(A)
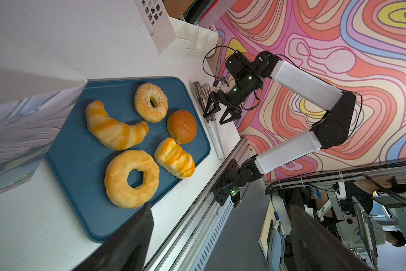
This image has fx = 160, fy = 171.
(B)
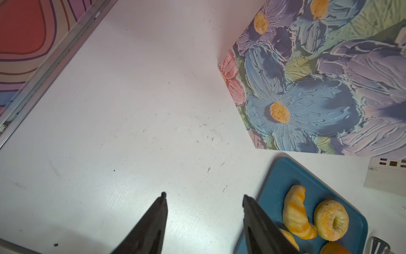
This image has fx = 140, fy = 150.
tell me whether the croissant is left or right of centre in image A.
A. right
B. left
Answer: B
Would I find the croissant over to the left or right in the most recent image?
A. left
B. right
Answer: B
